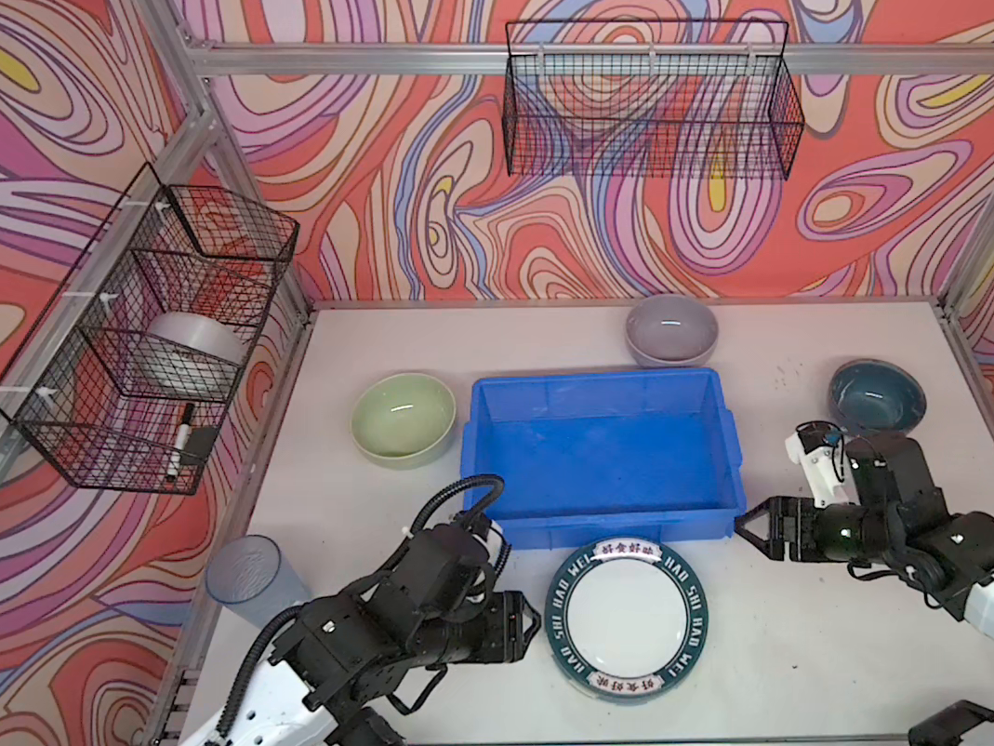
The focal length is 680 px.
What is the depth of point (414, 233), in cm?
116.5
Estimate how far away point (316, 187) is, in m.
1.092
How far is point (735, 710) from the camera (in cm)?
81.3
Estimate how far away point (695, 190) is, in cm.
111.8
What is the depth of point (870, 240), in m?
1.190
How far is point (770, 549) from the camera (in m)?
0.713
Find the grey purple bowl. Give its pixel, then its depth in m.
(674, 330), 1.158 m
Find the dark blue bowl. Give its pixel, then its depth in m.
(863, 391), 1.075 m
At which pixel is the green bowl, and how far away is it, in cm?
(399, 419), 105.3 cm
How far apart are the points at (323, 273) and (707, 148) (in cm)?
70.5
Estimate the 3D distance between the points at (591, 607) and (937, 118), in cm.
87.3
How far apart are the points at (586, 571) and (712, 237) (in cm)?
61.8
